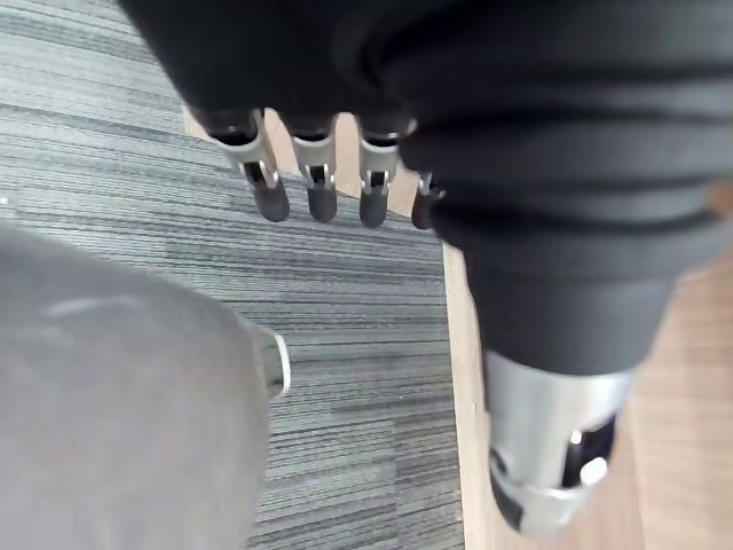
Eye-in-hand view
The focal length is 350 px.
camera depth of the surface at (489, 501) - 51.4 cm
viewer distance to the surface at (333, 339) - 51.1 cm
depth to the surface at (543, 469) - 5.7 cm
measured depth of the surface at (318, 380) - 49.2 cm
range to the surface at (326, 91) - 6.6 cm
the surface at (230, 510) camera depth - 8.3 cm
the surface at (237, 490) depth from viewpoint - 8.7 cm
